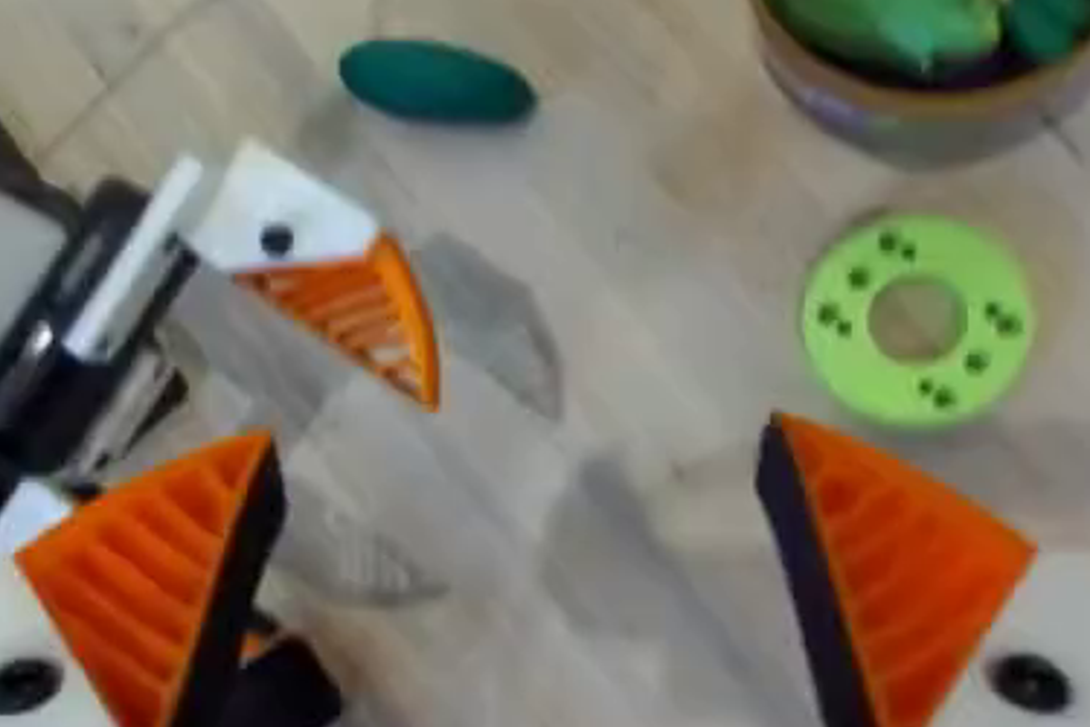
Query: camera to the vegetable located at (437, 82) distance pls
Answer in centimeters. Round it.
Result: 47
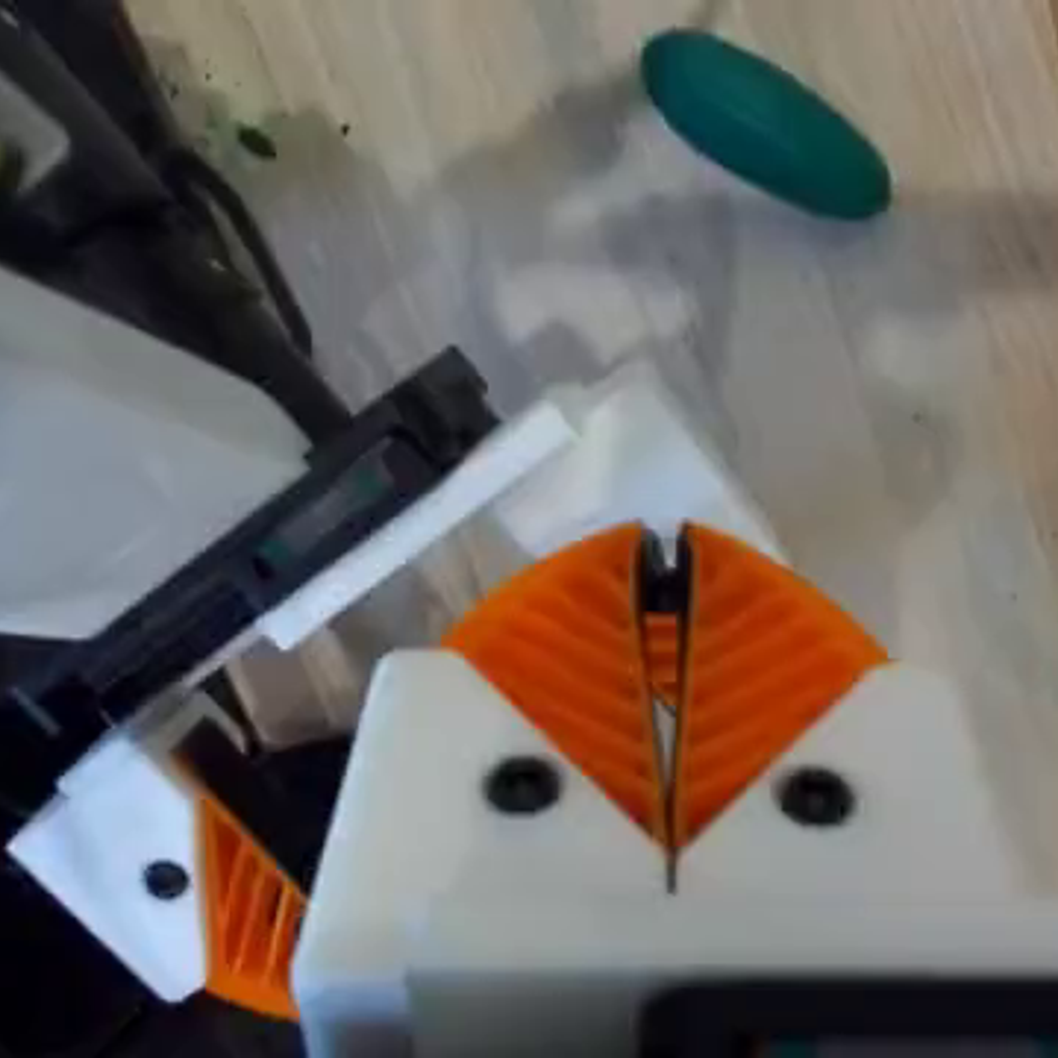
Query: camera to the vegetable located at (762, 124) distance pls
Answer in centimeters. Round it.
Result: 33
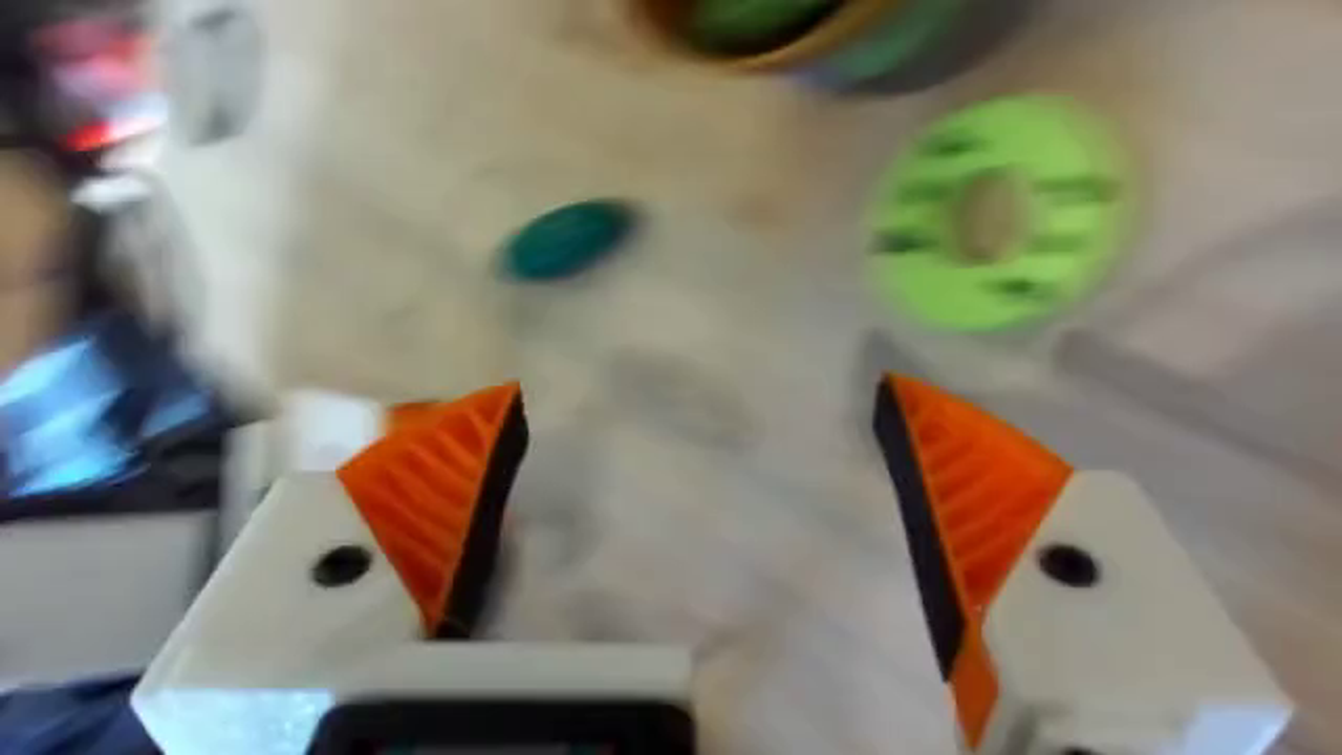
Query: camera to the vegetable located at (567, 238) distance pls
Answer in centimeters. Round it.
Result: 42
